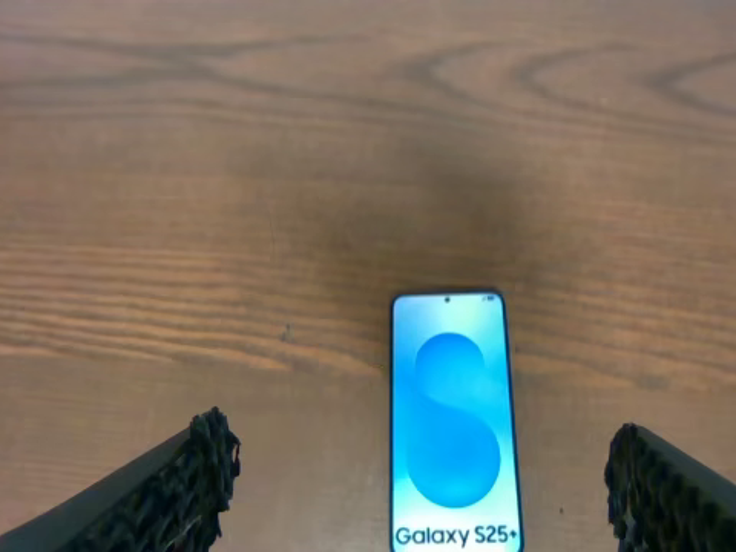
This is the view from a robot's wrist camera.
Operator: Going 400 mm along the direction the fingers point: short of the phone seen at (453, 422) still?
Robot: Nope.
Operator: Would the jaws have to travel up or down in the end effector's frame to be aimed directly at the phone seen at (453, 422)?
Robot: Down.
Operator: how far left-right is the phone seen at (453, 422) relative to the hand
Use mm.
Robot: Right by 20 mm.
